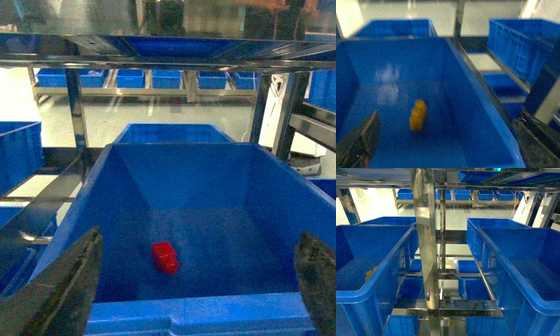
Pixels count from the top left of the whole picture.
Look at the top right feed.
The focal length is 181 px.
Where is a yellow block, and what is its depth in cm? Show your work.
Position in the image: (417, 115)
Endpoints: (414, 130), (422, 100)
Apparent size = sqrt((422 - 414)^2 + (130 - 100)^2) = 31 px
True size: about 7.9 cm
Distance from the camera = focal length * true size / apparent size = 181 * 7.9 / 31 = 46.1 cm
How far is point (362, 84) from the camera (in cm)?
63.6
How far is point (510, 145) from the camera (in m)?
0.225
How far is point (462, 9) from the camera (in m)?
0.899
